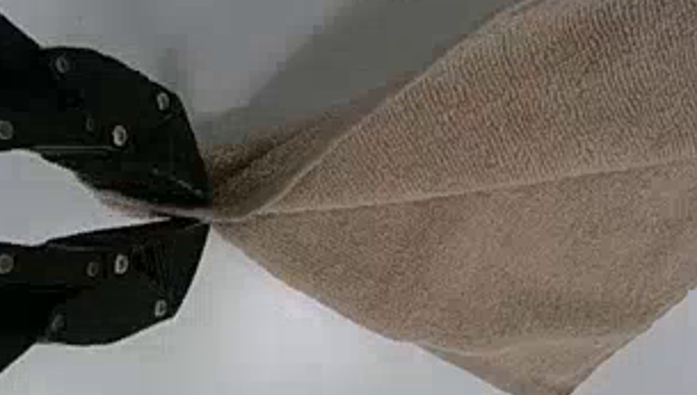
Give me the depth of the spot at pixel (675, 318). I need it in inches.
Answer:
Estimated at 12 in.
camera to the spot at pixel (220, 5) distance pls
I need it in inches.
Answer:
About 7 in.
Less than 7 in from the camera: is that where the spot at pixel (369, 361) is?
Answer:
No.
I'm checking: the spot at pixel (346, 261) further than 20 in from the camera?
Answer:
No.
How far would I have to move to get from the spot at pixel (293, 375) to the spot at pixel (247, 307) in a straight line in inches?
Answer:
Somewhere around 2 in.
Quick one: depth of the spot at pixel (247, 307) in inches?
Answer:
About 10 in from the camera.
